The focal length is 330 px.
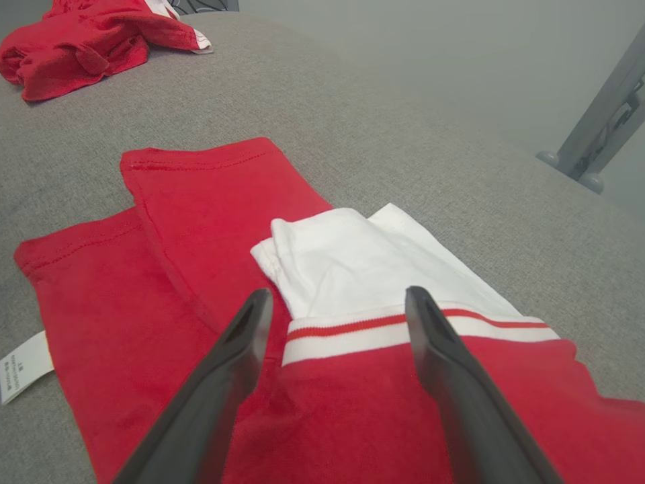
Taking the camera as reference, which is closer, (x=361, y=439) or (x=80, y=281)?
(x=361, y=439)

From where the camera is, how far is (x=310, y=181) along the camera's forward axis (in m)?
0.246

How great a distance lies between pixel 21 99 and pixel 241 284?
316 mm

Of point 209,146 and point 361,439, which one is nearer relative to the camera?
point 361,439

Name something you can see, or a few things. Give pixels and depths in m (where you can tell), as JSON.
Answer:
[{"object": "garment", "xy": [201, 201], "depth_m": 0.208}, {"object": "white band", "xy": [342, 262]}]

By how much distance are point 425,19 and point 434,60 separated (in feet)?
0.224

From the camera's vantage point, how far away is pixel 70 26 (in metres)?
0.327

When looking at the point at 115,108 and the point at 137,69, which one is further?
the point at 137,69

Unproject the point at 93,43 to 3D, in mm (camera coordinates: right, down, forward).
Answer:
(-209, -181, 317)

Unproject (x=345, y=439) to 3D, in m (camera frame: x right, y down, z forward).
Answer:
(0.007, 0.058, 0.092)

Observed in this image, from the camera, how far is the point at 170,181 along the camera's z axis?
0.213 meters

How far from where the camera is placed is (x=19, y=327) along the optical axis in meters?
0.180

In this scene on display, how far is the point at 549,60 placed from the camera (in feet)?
1.594

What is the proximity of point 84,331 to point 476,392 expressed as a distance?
0.620 ft

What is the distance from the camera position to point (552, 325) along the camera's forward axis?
0.181 m

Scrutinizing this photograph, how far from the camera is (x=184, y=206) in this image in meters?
0.203

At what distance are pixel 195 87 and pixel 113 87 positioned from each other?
75 mm

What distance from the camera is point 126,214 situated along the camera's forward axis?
21.9cm
